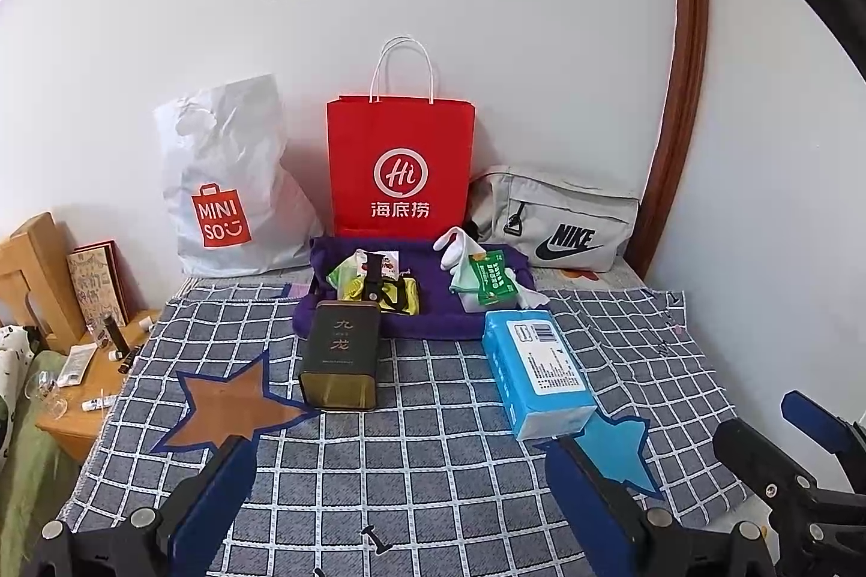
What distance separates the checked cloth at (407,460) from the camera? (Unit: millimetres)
about 360 millimetres
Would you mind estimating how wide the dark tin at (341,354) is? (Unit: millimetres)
about 80 millimetres
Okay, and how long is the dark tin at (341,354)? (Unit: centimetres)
about 13.1 centimetres
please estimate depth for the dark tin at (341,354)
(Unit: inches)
about 14.9 inches
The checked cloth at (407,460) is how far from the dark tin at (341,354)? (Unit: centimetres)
about 12.9 centimetres
